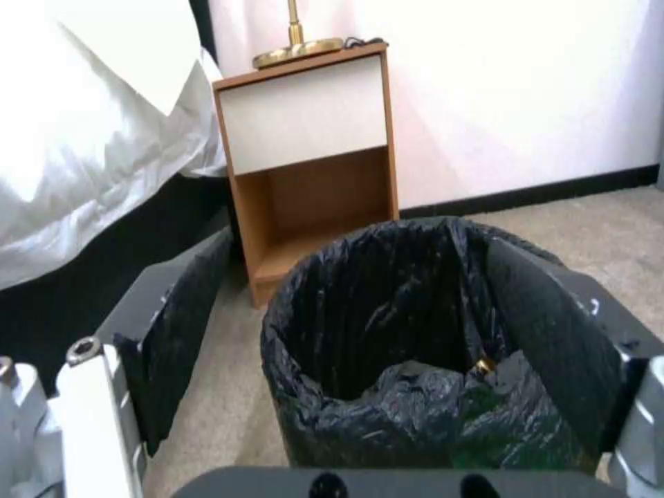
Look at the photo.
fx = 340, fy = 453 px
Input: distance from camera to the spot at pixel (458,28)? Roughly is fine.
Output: about 99 centimeters
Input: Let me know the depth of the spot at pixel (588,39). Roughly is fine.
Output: about 97 centimeters
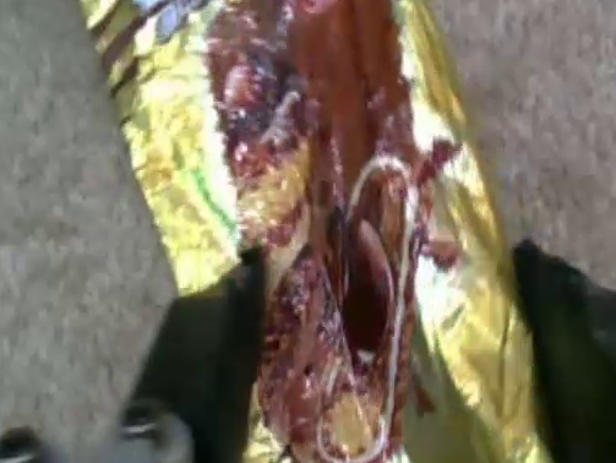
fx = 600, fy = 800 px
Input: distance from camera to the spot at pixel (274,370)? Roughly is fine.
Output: about 12 centimeters
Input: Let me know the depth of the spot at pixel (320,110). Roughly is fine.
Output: about 13 centimeters
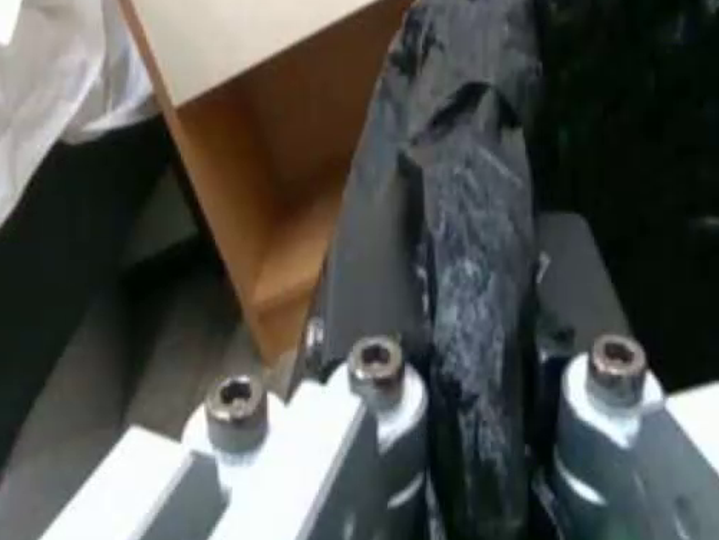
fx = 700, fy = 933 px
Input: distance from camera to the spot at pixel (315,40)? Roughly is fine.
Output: about 109 centimeters
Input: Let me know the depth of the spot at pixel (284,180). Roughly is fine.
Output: about 115 centimeters
